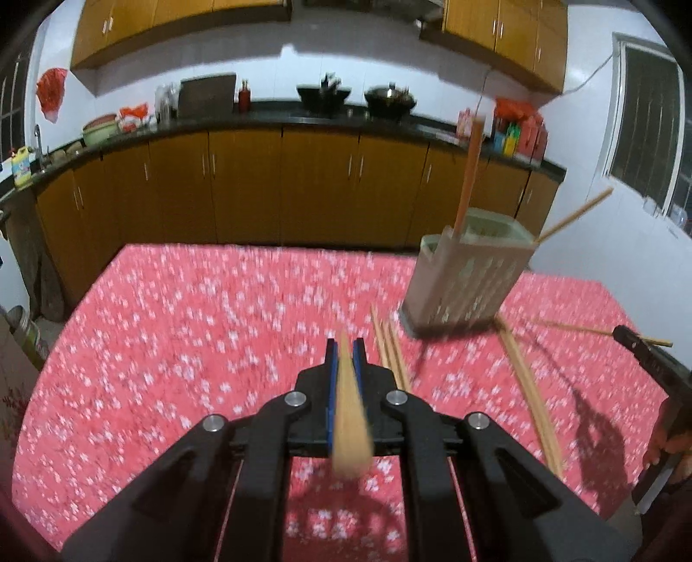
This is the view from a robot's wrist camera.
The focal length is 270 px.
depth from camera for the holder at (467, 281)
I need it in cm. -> 26.1
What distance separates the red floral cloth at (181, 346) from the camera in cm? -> 25.3
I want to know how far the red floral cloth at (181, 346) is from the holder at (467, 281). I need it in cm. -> 32.2
